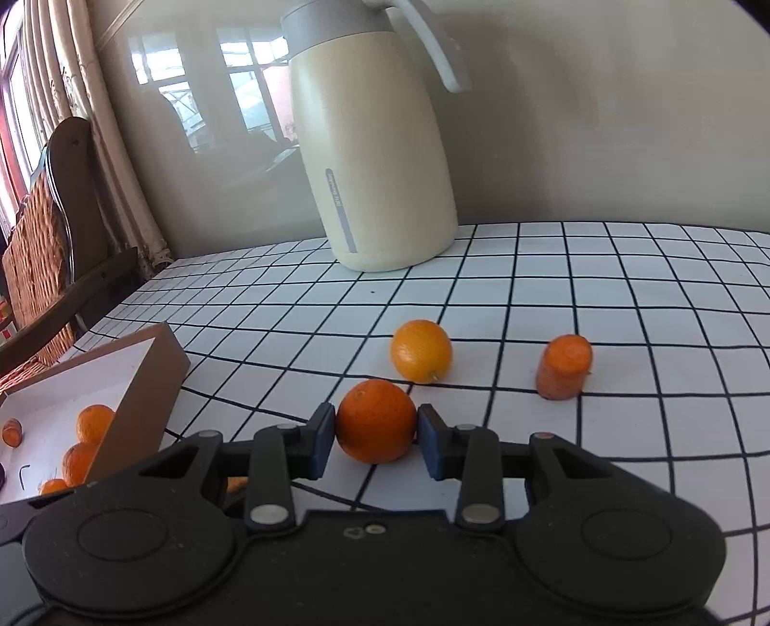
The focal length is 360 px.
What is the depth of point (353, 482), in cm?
15.9
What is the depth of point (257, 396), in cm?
23.0
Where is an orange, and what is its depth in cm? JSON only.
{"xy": [375, 424], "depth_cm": 12.8}
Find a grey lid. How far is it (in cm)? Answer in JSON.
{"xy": [314, 22], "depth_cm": 21.2}
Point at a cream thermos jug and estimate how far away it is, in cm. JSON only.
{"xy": [365, 118], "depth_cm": 25.3}
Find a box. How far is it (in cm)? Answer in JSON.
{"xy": [113, 377], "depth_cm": 27.4}
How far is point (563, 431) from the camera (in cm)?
14.9
